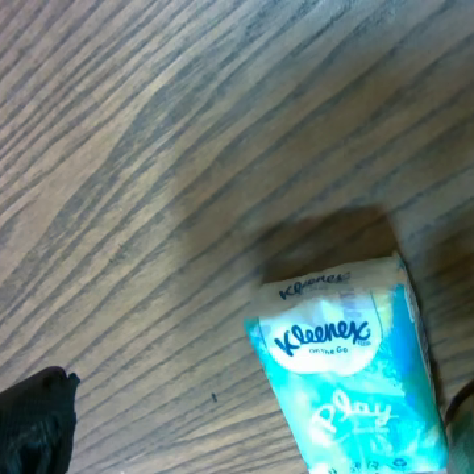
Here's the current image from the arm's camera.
Question: Is the mint-green crinkled plastic packet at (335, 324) at a distance of less than 57 mm from the tips of the gripper fingers? Answer yes or no.
Answer: Yes.

